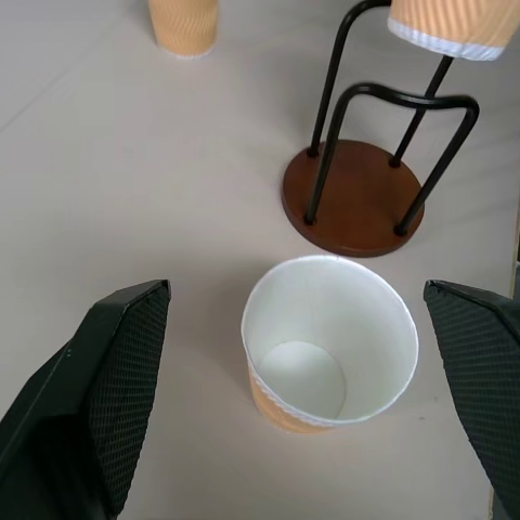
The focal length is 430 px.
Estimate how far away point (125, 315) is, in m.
0.077
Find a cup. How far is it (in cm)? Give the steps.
Position in the image: (185, 24)
Edge pixels: (154, 29), (216, 29)
Size in pixels = 216 - 154 = 62 px
Actual size ≈ 5.5 cm
Depth = focal length · actual size / size in pixels = 430 · 5.5 / 62 = 38.1 cm
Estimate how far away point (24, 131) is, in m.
0.334
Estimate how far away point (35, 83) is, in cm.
36.2
